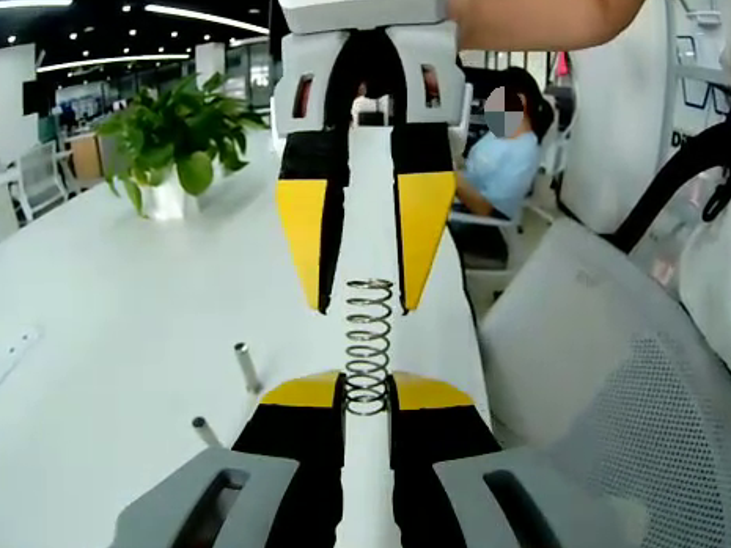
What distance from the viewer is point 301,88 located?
0.13m

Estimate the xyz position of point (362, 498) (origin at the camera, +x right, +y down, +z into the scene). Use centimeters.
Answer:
(-0.2, 17.1, 21.1)

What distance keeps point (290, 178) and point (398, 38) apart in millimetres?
81

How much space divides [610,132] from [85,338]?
2824mm

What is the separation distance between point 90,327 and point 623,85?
2833 millimetres

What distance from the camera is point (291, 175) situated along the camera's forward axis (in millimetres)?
120

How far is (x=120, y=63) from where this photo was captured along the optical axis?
395.8cm

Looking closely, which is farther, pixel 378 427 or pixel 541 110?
pixel 541 110

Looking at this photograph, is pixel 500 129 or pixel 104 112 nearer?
pixel 500 129

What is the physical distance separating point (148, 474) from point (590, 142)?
9.514 ft

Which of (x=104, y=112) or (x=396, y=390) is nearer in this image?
(x=396, y=390)

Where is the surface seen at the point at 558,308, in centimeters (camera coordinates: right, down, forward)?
(17.5, 3.6, 26.8)

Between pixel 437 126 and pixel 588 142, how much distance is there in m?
2.75

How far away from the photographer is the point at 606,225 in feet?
6.78

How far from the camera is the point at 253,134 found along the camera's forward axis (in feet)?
5.03

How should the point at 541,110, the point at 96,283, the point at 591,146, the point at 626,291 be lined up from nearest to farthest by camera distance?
the point at 626,291 < the point at 96,283 < the point at 541,110 < the point at 591,146

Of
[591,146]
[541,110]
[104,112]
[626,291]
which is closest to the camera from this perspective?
[626,291]

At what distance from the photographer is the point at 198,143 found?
537 mm

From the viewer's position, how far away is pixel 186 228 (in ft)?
1.94

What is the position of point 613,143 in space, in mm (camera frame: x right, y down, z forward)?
(1811, -869, 1778)

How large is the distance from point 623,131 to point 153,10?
20.187 feet

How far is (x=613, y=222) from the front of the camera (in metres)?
1.97

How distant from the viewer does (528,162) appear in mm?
962
